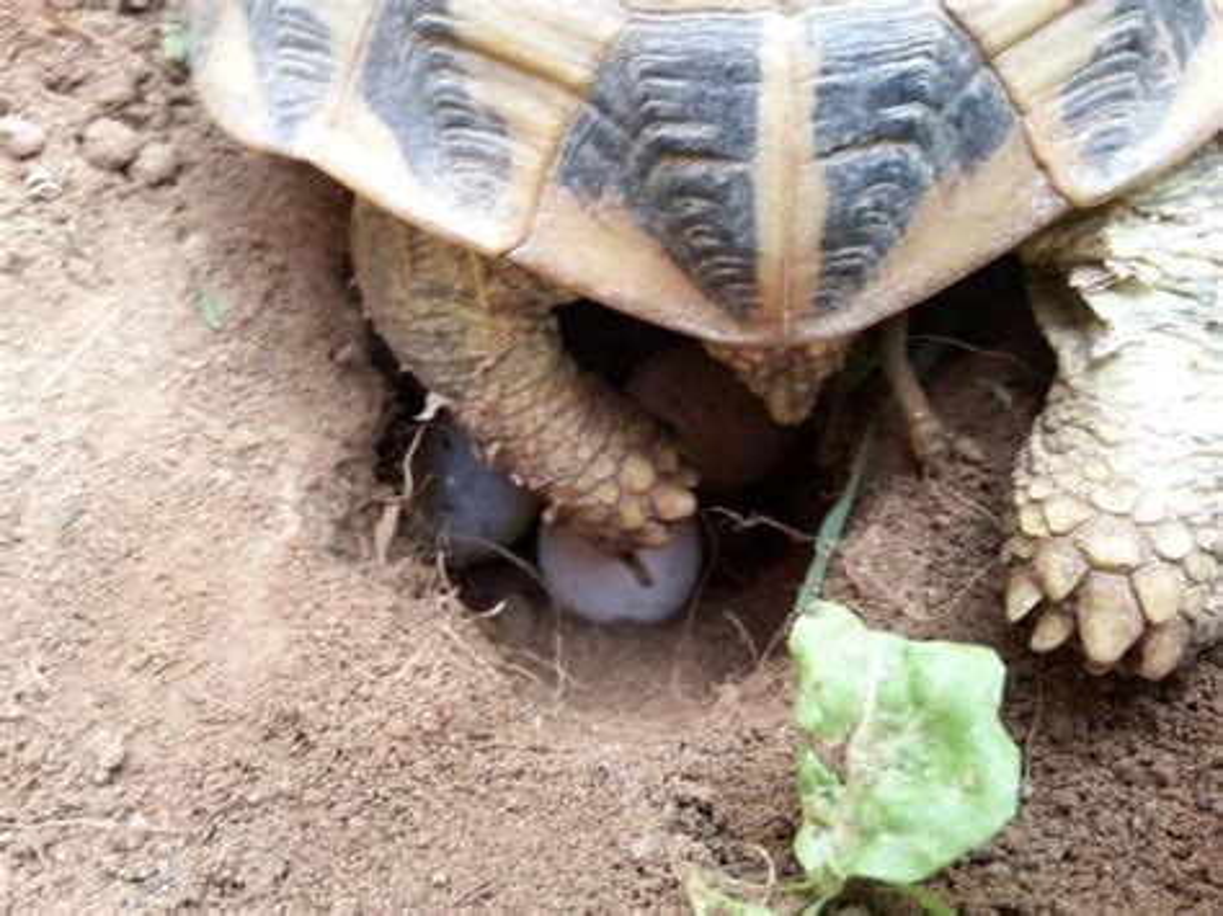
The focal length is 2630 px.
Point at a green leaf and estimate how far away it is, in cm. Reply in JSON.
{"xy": [896, 752], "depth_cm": 39.4}
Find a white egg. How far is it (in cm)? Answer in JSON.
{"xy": [620, 576], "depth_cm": 51.4}
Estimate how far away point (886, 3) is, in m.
0.41
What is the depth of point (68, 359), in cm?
45.9
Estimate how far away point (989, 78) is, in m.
0.42
